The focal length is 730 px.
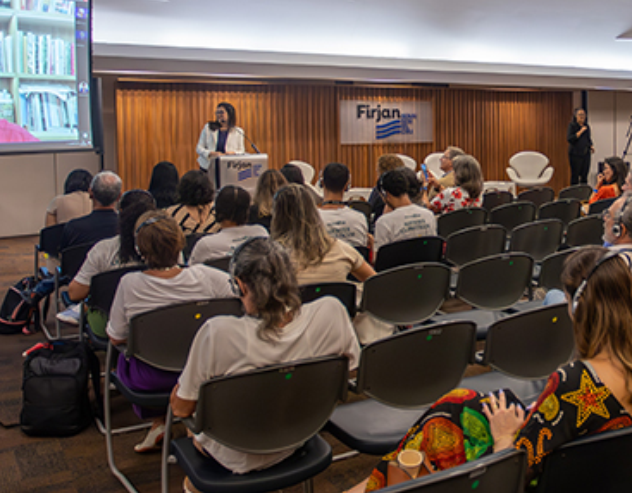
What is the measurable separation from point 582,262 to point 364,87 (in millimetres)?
13160

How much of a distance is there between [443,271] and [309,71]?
9.14 m

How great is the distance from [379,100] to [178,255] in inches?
478

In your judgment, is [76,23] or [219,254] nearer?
[219,254]

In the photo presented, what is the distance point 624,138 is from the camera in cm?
1757

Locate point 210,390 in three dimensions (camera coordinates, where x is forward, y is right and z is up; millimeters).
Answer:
(2495, -350, -484)

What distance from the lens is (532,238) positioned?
19.6 feet

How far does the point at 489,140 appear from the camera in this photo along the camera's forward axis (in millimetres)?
16589

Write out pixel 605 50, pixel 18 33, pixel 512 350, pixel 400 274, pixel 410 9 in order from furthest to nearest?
pixel 605 50 > pixel 410 9 > pixel 18 33 > pixel 400 274 > pixel 512 350

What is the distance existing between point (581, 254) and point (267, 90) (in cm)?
1239

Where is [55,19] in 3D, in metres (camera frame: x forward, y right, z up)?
(7.54, -2.57, 2.25)

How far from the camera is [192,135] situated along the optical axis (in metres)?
13.6

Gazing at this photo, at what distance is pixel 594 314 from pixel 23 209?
11.8 m

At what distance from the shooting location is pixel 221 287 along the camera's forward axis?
374 centimetres

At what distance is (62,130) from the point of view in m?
7.64

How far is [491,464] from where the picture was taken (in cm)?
170

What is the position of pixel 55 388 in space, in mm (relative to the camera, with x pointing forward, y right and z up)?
(4218, -1447, -796)

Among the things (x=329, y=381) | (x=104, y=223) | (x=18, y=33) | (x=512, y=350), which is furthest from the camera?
(x=18, y=33)

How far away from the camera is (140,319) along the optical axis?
3288 mm

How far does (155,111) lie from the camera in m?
13.4

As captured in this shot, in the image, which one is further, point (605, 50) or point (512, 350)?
point (605, 50)

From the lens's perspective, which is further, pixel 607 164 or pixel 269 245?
pixel 607 164

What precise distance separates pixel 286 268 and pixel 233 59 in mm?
9900
